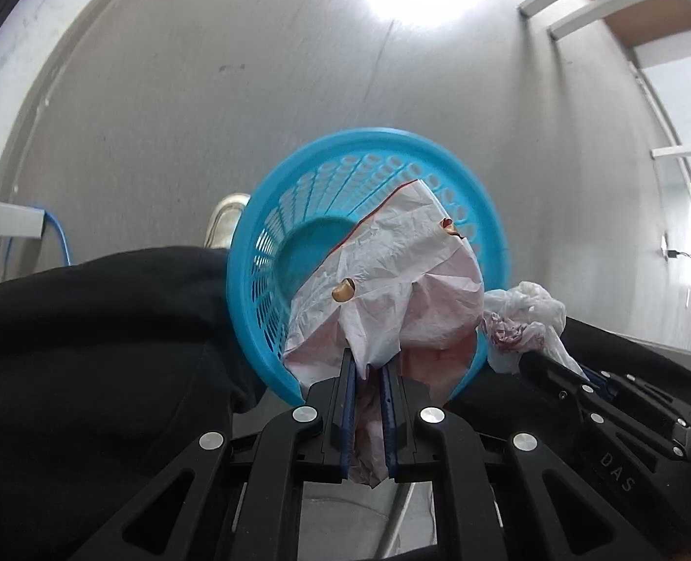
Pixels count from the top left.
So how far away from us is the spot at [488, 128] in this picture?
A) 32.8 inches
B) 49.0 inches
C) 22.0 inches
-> C) 22.0 inches
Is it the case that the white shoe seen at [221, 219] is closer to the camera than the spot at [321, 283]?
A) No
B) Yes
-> A) No
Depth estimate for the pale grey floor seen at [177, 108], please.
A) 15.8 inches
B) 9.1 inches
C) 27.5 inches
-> A) 15.8 inches
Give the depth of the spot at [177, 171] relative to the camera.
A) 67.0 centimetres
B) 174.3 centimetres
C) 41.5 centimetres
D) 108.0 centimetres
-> C) 41.5 centimetres
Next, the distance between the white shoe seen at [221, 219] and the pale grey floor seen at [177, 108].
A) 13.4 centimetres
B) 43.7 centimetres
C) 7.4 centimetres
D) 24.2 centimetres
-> D) 24.2 centimetres
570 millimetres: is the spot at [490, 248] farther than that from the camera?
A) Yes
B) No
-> B) No
